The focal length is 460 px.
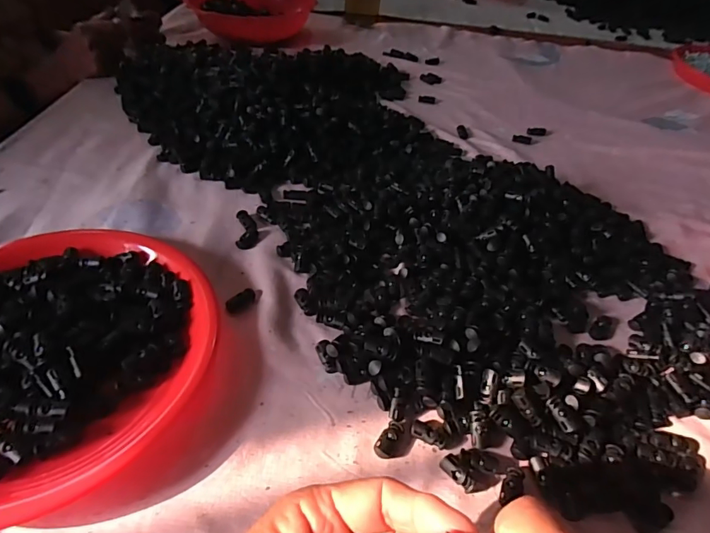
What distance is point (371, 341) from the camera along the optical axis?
37.2cm

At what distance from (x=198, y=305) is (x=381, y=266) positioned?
0.599ft

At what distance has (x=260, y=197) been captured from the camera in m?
0.528

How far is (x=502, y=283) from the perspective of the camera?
447 mm

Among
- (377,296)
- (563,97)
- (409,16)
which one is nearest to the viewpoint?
(377,296)

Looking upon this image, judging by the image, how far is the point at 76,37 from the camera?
661 mm

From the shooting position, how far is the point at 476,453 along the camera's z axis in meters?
0.336

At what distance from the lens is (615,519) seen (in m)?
0.318

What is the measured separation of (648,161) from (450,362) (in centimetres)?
50.8

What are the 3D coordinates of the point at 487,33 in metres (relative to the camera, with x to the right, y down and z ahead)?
(0.277, -0.488, 0.955)

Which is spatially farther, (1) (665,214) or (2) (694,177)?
(2) (694,177)

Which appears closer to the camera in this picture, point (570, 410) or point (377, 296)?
point (570, 410)

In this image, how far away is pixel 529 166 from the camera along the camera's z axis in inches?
21.28

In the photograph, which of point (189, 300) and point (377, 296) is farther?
point (377, 296)

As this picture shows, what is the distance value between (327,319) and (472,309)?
0.431 ft

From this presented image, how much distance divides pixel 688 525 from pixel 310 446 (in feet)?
0.873

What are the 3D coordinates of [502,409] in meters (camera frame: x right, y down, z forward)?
(0.112, 0.109, 0.350)

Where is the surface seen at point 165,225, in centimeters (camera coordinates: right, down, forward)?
(-20.2, -4.3, 48.2)

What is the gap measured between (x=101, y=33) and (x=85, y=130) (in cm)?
19.9

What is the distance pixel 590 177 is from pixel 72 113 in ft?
2.358

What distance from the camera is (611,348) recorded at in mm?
420

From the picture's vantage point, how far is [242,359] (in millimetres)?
374

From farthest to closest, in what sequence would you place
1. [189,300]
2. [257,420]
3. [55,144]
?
[55,144]
[189,300]
[257,420]
